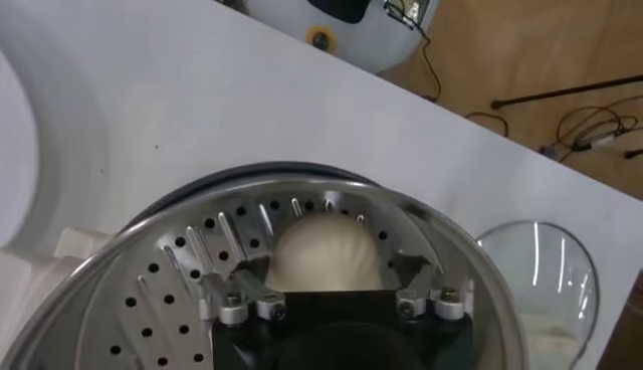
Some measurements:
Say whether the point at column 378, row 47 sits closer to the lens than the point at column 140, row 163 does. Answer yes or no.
no
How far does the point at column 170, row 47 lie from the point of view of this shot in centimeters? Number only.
33.2
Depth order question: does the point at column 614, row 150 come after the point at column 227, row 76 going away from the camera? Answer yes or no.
yes
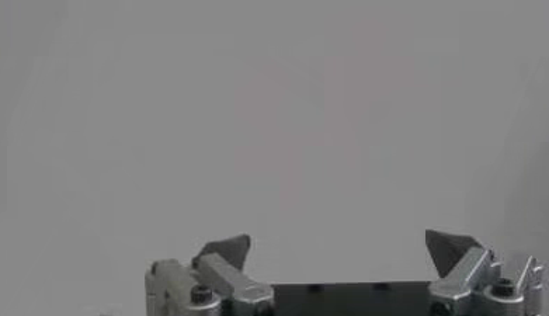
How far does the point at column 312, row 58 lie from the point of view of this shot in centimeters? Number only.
55.8
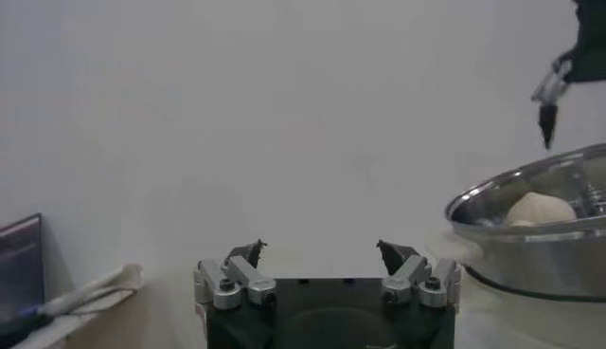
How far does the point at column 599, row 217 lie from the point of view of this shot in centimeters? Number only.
24.7
